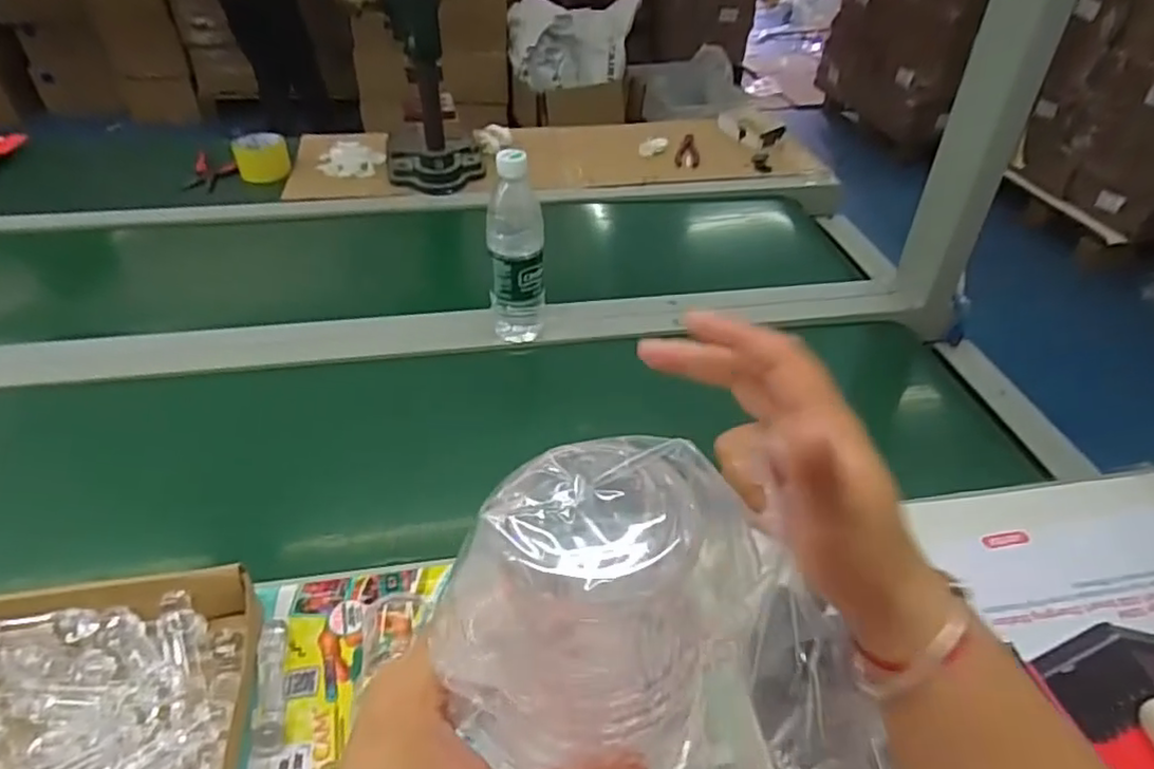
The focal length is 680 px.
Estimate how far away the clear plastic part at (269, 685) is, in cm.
49.8
